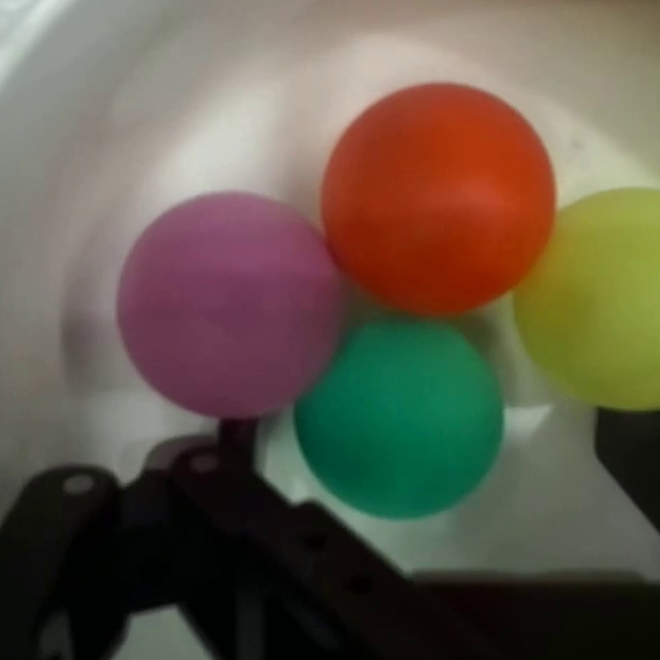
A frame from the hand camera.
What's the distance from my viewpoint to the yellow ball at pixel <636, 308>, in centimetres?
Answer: 12.4 centimetres
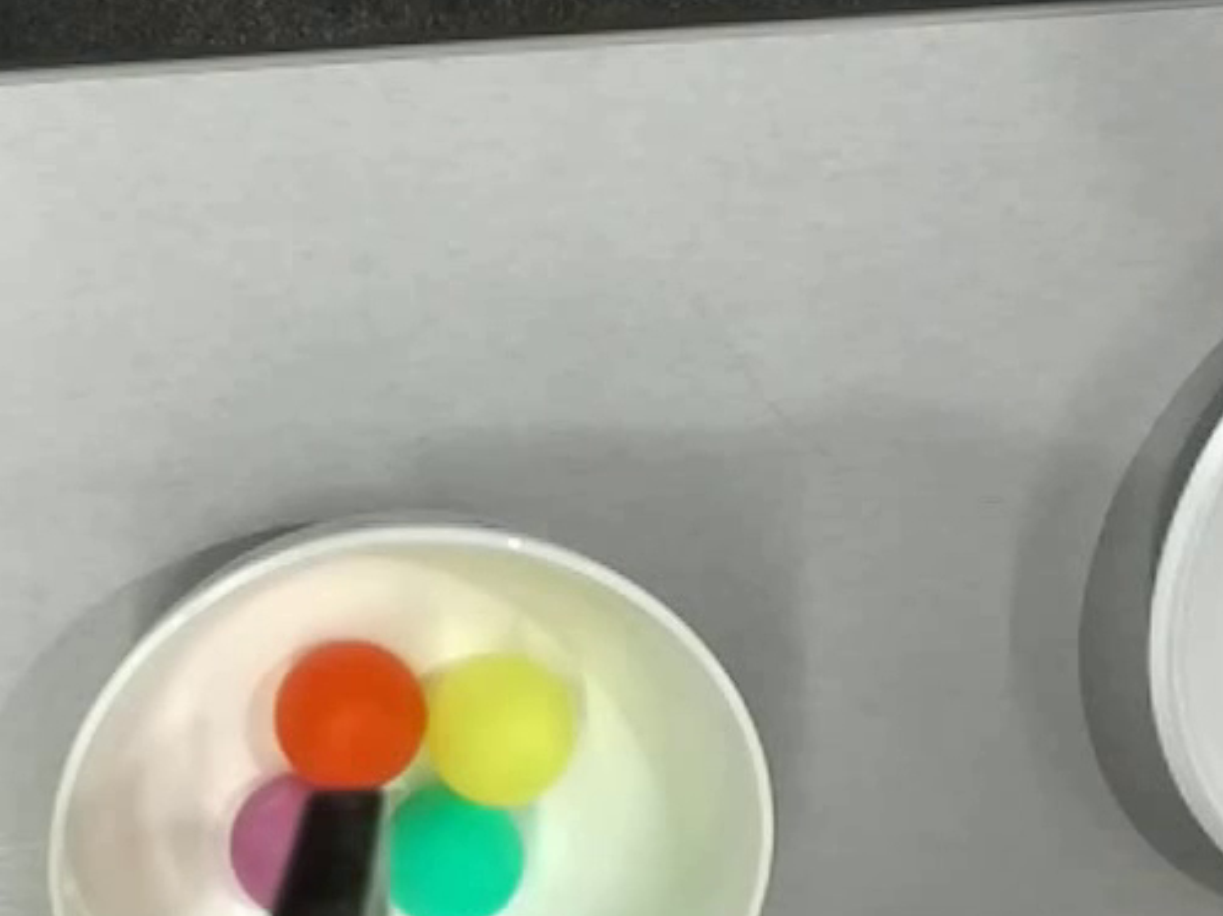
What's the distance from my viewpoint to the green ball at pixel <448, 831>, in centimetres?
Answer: 47.5 centimetres
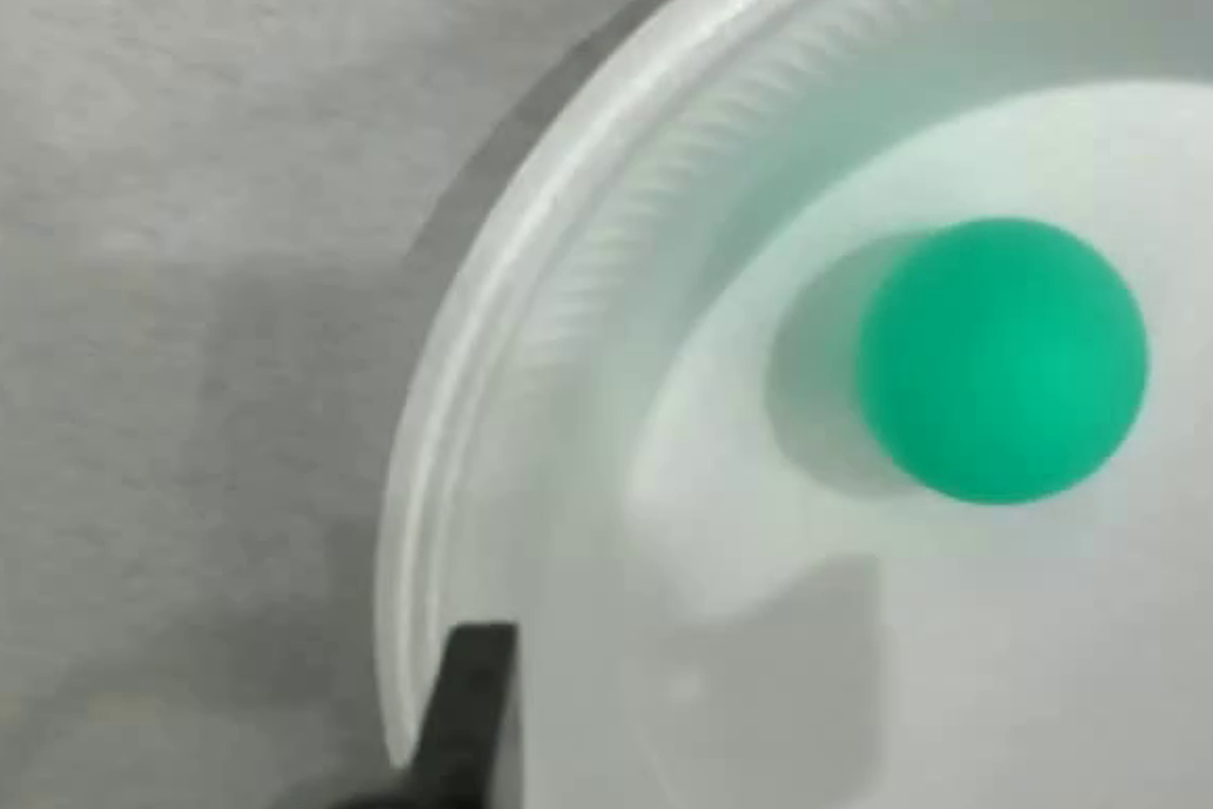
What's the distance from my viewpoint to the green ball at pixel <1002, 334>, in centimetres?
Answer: 19.9 centimetres
